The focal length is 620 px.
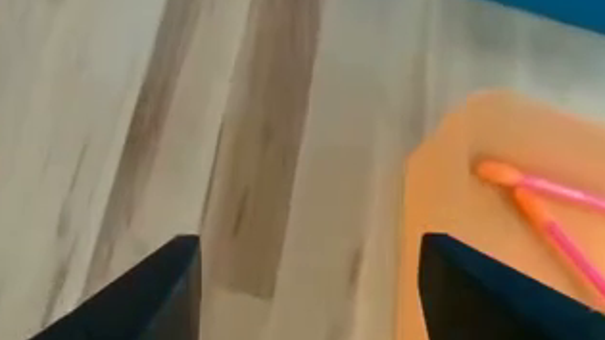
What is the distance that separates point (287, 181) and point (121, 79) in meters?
0.098

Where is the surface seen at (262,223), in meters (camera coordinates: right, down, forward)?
(-0.021, 0.027, 0.311)

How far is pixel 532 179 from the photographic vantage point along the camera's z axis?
37.9cm

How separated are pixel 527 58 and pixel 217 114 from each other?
8.70 inches

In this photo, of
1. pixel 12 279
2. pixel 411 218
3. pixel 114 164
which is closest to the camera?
pixel 12 279

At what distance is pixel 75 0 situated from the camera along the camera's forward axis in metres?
0.306

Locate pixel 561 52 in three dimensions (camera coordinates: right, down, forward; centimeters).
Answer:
(17.6, -8.0, 43.5)

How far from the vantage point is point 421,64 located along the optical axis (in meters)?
0.383

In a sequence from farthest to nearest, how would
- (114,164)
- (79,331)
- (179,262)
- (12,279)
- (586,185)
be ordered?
(586,185) → (114,164) → (12,279) → (179,262) → (79,331)

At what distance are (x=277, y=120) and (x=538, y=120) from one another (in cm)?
13.4

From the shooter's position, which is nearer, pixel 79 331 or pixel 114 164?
pixel 79 331

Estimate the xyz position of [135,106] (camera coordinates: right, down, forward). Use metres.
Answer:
(-0.083, -0.031, 0.303)

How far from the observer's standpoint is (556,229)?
37.4 cm

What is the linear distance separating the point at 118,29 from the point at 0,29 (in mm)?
56

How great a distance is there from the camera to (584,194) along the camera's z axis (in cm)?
39.4

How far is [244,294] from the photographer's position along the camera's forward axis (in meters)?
0.297

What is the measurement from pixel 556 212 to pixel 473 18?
134mm

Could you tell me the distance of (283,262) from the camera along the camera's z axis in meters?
0.310

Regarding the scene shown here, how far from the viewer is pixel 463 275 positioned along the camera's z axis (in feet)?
0.292

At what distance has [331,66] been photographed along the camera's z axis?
356 millimetres

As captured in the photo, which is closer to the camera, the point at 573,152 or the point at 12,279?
the point at 12,279

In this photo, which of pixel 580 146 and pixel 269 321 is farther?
pixel 580 146

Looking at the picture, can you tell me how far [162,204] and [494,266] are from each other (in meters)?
0.221
